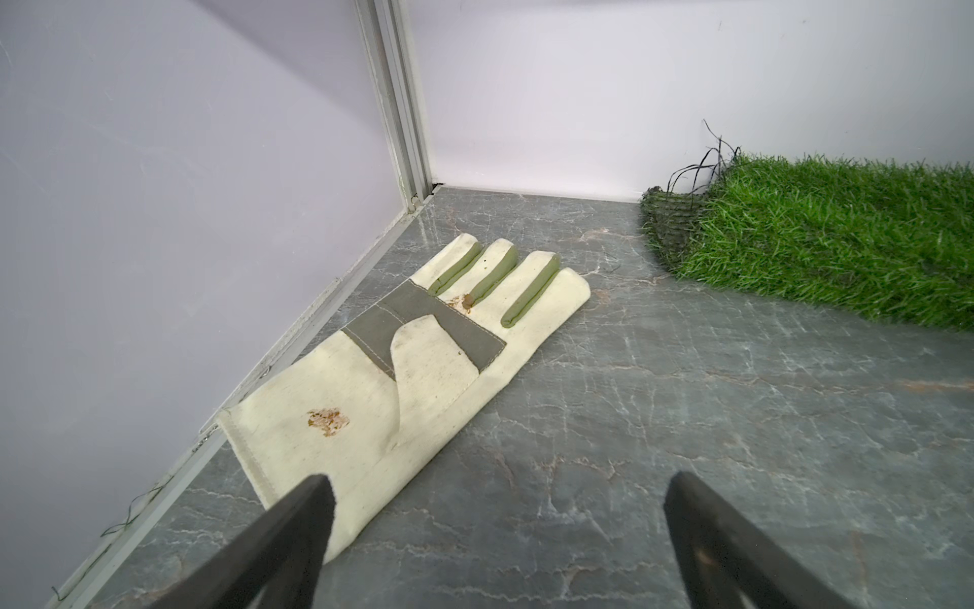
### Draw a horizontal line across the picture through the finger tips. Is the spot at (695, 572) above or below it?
below

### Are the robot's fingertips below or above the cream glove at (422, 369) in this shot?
below

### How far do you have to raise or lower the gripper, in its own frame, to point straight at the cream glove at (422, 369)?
down 58mm

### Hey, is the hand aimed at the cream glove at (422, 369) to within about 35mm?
no

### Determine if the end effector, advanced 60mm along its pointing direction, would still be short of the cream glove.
yes

